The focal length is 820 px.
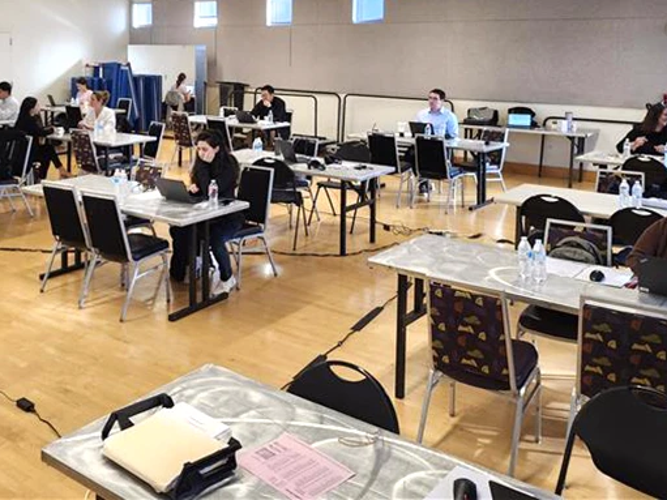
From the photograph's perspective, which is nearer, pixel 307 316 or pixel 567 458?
pixel 567 458

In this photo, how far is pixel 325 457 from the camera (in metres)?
2.16

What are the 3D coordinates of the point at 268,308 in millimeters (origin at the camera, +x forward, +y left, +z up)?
(5600, 446, -400)

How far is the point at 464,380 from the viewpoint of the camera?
3.51 metres

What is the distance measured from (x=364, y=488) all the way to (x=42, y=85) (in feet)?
47.2

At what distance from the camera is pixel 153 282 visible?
240 inches

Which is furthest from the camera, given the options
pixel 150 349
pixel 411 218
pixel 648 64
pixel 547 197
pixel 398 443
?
pixel 648 64

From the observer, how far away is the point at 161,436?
2.10m

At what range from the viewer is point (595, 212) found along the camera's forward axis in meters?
5.60

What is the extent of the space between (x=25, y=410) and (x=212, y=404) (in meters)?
1.84

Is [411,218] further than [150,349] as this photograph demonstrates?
Yes

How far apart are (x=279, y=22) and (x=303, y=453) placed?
1340cm

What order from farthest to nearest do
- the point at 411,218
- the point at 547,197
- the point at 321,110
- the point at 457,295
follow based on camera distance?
the point at 321,110 > the point at 411,218 > the point at 547,197 > the point at 457,295

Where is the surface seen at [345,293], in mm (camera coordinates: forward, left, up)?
(6024, -82, -313)

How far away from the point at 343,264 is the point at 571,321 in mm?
2940

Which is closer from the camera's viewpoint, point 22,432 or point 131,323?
point 22,432

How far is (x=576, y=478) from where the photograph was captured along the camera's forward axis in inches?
139

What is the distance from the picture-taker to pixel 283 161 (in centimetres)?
732

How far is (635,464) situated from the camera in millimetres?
2442

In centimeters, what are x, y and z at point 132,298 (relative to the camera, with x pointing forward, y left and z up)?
(569, 141, -34)

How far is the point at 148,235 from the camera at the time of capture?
5680 millimetres

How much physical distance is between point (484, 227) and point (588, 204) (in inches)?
98.5

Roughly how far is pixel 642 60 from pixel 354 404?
9.85 meters
